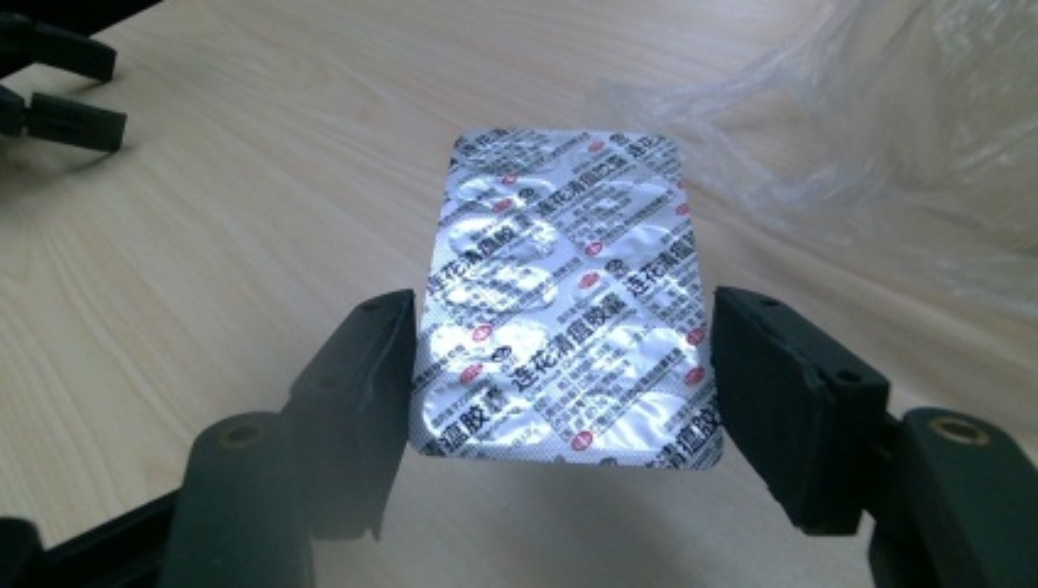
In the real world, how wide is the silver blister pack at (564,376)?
5.0cm
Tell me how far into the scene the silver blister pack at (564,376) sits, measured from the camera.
9.0cm
